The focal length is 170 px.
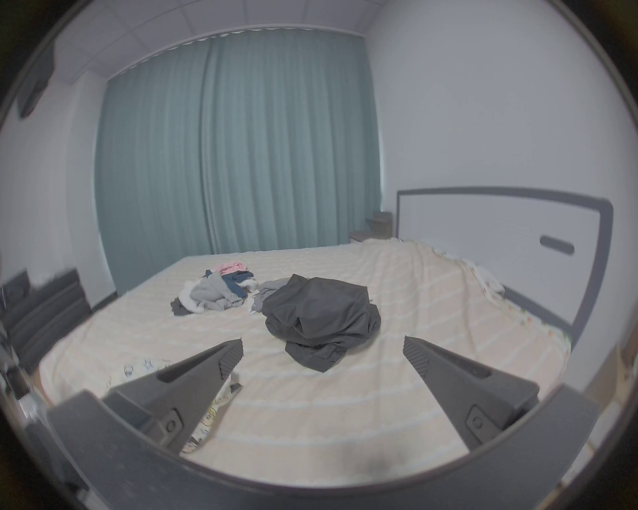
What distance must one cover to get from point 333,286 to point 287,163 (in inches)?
55.23

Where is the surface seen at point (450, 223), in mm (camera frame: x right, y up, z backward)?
(764, 184, -842)

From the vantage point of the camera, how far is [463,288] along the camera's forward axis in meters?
0.504

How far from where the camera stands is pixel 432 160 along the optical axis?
91.8 centimetres

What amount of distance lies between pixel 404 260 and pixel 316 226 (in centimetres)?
102.8

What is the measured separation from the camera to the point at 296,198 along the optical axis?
1575 mm

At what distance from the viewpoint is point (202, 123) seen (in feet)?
3.812

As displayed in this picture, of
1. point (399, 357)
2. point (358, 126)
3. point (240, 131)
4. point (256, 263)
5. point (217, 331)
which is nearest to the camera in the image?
point (399, 357)

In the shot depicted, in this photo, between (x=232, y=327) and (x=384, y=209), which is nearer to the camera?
(x=232, y=327)

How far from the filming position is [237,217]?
1517 mm

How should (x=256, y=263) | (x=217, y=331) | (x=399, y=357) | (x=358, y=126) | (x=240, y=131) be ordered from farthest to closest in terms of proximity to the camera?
1. (x=358, y=126)
2. (x=240, y=131)
3. (x=256, y=263)
4. (x=217, y=331)
5. (x=399, y=357)

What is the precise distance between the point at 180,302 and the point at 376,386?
2.384 feet

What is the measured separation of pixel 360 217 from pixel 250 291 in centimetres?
144.2

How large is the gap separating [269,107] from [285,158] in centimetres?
55.6

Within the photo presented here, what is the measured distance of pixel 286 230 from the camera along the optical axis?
164.7 centimetres

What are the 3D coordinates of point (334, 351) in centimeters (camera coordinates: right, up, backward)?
(3.7, -22.5, -37.3)

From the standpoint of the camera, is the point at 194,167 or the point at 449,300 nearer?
the point at 449,300

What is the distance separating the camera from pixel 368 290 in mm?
683

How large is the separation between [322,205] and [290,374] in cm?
151.1

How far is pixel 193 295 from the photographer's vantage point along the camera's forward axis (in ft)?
1.875

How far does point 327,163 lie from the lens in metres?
1.528

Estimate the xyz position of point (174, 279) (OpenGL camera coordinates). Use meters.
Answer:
(-0.900, -0.150, -0.878)

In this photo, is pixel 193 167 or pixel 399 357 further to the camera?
pixel 193 167
